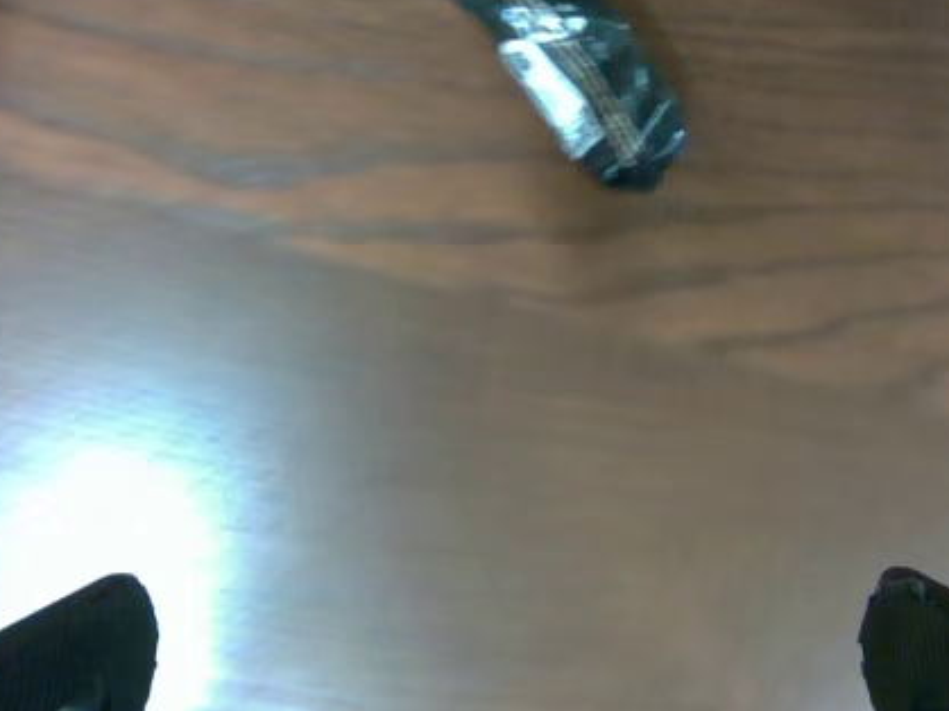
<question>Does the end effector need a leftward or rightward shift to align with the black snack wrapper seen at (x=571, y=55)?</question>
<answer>Right for the black snack wrapper seen at (x=571, y=55).</answer>
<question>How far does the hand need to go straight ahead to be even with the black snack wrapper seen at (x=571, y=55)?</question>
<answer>Roughly 0.156 metres ahead of the tips.</answer>
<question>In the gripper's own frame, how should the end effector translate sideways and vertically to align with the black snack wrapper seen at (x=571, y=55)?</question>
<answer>It's 0.019 metres to the right and 0.063 metres up.</answer>
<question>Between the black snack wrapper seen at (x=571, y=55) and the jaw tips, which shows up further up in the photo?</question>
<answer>The black snack wrapper seen at (x=571, y=55) is further up in the photo.</answer>
